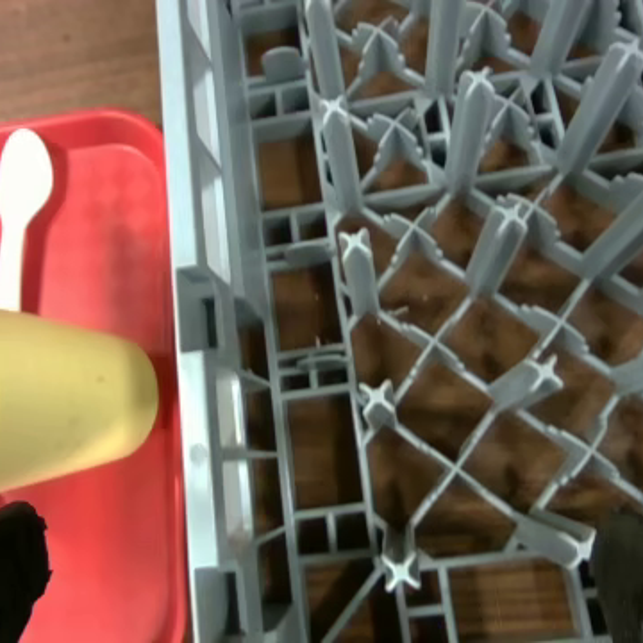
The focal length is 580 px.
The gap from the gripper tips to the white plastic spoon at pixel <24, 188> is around 0.293m.
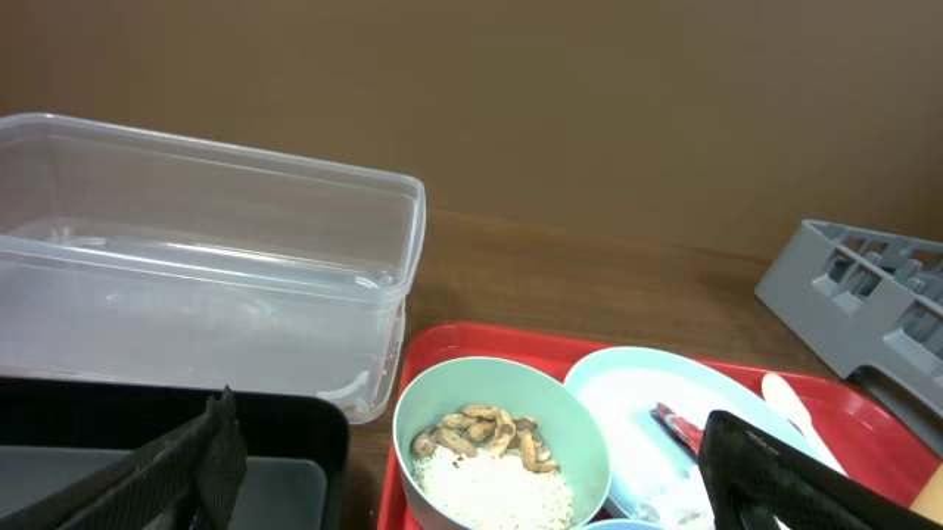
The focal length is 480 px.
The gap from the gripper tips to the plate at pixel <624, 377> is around 0.315m.
